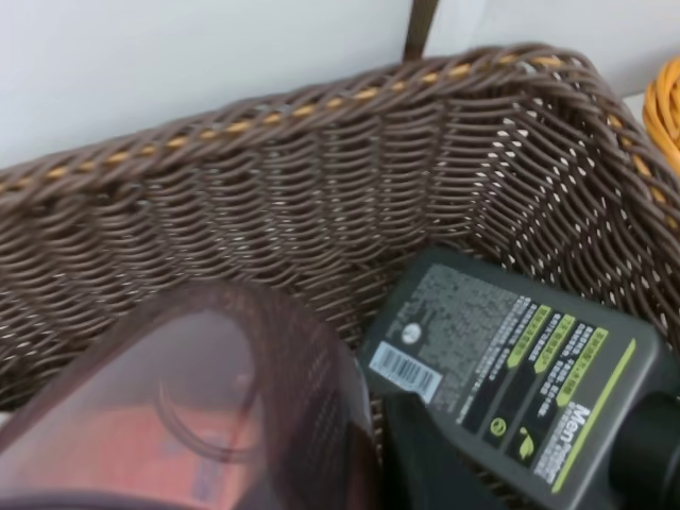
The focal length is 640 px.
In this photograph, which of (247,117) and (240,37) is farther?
(240,37)

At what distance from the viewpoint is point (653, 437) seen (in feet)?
0.679

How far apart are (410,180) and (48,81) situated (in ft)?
0.479

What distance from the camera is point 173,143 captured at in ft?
0.724

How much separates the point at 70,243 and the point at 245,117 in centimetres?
9.4

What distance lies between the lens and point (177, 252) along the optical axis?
0.275m

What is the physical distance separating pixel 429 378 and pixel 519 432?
3.9cm

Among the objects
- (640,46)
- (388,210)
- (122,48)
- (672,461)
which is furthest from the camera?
(640,46)

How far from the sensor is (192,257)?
28.0 centimetres

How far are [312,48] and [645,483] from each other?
0.200 m

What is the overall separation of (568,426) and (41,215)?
0.202 m

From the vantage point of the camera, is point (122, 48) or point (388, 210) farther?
point (388, 210)

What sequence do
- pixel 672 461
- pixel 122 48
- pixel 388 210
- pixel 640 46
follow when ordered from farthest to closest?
pixel 640 46, pixel 388 210, pixel 122 48, pixel 672 461

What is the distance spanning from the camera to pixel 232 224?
0.859 feet

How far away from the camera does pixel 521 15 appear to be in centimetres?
30.4

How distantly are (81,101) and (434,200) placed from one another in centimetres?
15.5

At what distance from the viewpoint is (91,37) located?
227mm

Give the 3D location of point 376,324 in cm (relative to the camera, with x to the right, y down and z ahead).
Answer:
(1.7, 3.1, 27.4)

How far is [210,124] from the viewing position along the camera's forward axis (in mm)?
218

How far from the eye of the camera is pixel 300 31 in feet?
0.846

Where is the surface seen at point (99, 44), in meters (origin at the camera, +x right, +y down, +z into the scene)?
(-0.084, -0.073, 0.230)

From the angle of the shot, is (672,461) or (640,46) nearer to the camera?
(672,461)

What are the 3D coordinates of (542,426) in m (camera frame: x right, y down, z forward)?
(0.070, 0.060, 0.223)
